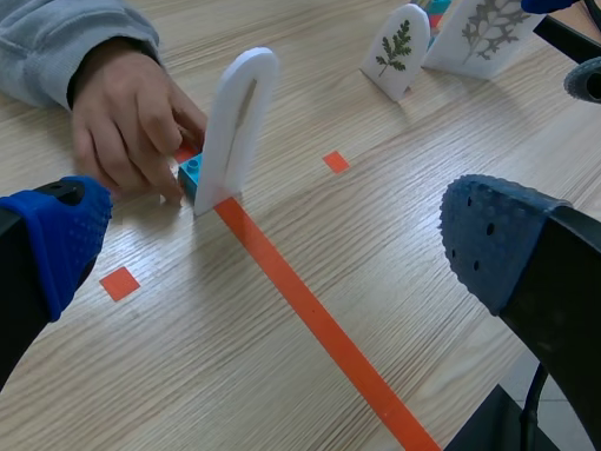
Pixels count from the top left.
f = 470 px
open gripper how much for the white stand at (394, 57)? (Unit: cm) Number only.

5.3

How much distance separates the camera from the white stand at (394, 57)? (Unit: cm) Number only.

46.4

